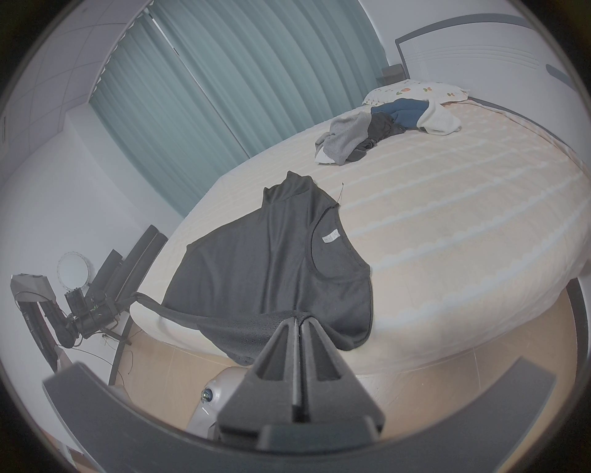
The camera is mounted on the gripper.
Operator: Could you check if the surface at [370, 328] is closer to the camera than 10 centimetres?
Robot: no
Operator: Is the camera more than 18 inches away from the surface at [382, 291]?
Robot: no
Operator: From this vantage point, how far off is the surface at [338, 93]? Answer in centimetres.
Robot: 113.9 centimetres
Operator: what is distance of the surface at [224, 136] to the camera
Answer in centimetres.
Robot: 146.7 centimetres
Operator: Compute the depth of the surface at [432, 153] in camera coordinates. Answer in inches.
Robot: 11.4 inches
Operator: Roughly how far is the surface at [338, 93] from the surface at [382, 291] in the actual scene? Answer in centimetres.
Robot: 171.7 centimetres
